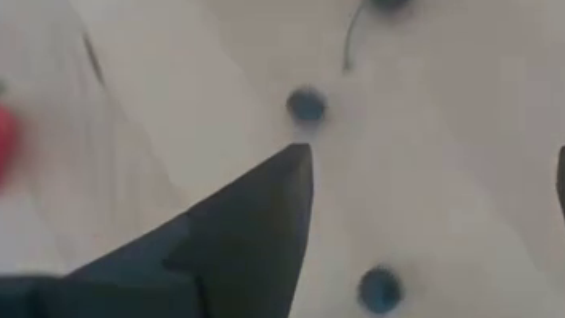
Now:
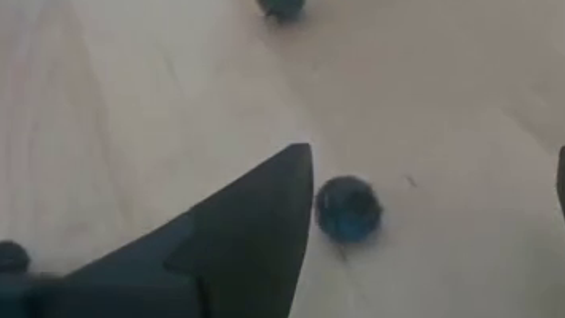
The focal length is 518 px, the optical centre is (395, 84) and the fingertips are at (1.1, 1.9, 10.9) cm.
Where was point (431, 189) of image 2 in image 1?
[450, 262]
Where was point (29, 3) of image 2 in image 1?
[91, 107]
